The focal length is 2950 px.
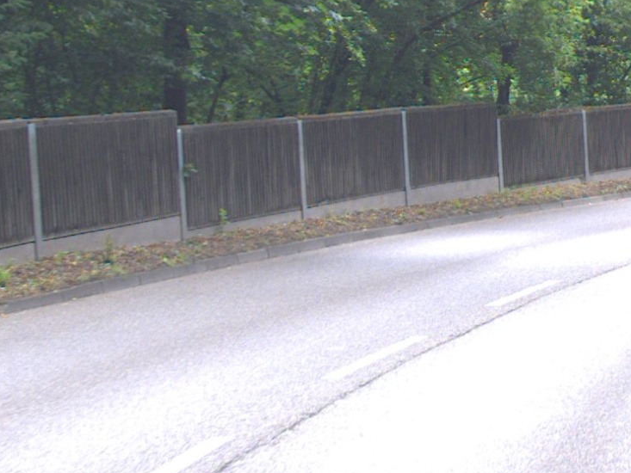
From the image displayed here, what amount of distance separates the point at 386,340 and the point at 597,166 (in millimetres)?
23302

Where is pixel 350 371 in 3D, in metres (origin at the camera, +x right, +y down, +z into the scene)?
(0.20, 0.77, 17.11)

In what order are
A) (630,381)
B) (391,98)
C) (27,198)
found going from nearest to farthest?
(630,381) → (27,198) → (391,98)

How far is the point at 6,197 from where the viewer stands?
2274 centimetres

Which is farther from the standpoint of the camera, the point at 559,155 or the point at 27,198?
the point at 559,155

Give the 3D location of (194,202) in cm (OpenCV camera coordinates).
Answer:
(-113, -31, 2761)

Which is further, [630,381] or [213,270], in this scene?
[213,270]

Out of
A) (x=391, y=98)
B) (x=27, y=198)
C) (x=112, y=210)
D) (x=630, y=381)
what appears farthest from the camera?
(x=391, y=98)

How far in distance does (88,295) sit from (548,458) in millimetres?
10139

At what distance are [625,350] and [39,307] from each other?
4989mm

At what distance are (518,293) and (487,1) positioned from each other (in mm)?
17606

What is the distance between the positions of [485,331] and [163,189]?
713 cm

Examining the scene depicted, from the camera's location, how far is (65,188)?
24.2 metres

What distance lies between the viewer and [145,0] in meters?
29.2

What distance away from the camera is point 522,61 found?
140 feet

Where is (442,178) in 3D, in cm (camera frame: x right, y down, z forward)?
(154, -70, 3581)

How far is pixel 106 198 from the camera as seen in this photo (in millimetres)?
25106

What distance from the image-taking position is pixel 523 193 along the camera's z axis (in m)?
38.7

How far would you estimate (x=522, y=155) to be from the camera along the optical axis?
39.1 m

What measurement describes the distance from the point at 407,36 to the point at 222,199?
891 cm

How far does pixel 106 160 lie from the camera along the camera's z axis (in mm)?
25109

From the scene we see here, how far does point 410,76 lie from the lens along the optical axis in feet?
128
